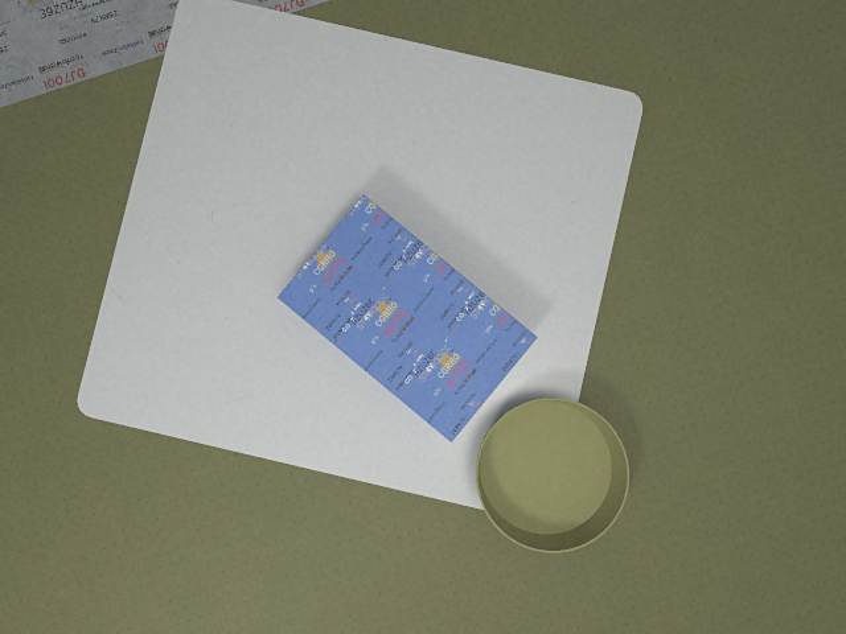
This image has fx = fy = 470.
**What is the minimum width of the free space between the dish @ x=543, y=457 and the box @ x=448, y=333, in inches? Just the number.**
0.8

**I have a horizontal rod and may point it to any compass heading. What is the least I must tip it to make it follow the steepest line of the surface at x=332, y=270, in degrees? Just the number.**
0

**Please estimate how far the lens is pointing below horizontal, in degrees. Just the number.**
88

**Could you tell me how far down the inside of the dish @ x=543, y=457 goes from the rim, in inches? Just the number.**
0.9

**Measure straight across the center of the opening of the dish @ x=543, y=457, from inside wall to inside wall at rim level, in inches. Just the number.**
5.1

